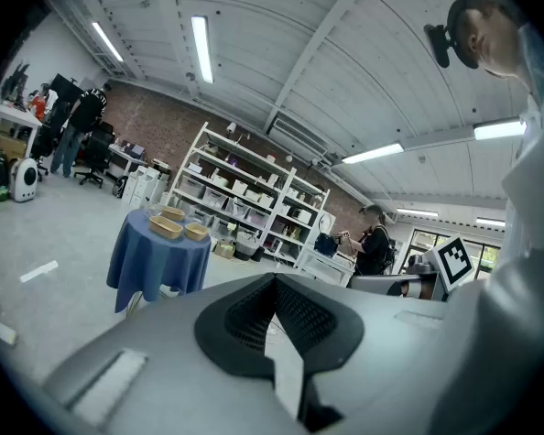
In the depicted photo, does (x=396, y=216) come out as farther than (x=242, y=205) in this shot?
Yes

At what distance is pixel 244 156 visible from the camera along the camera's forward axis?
9.124 ft

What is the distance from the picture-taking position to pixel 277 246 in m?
2.956

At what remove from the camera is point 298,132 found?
95.58 inches

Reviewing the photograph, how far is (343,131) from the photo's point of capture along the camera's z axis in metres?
2.077

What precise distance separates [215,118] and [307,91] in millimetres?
2250

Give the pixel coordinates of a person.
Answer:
(377, 247)

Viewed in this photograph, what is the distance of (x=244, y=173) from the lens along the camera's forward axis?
247.0 centimetres

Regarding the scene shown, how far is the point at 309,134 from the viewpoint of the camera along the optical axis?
257.4 centimetres

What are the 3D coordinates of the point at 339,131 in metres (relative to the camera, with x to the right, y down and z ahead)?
(1.250, -1.580, 2.136)

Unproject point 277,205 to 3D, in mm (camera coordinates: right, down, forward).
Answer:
(101, -239, 2757)

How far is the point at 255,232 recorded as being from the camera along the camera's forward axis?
9.227 feet

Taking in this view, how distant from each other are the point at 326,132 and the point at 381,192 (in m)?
2.755

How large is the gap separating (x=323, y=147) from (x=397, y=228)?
453.4cm

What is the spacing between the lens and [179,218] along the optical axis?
83.5 centimetres

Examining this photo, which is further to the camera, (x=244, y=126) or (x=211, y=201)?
(x=244, y=126)

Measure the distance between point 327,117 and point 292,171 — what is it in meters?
1.213

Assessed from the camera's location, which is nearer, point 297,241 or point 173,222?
point 173,222
